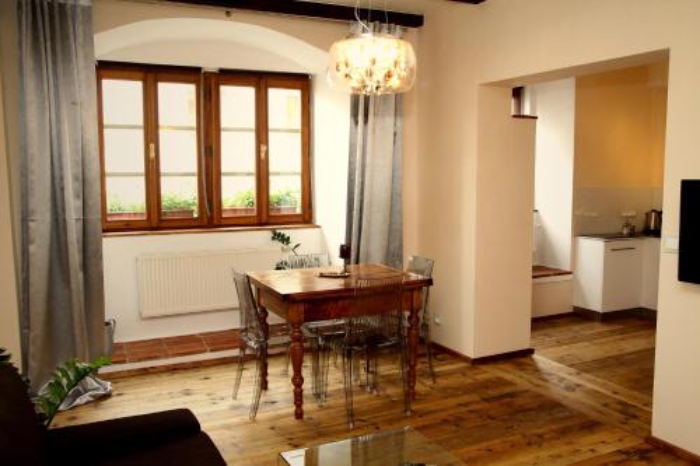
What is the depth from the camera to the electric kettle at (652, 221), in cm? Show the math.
Edge pixels: (654, 208), (651, 236)
Actual size across the view ≈ 30.5 cm
Apparent size = √((654 − 651)² + (236 − 208)²) = 28 px
Focal length ≈ 590 px
Depth = focal length × actual size ÷ apparent size = 590 × 30.5 ÷ 28 = 642.7 cm
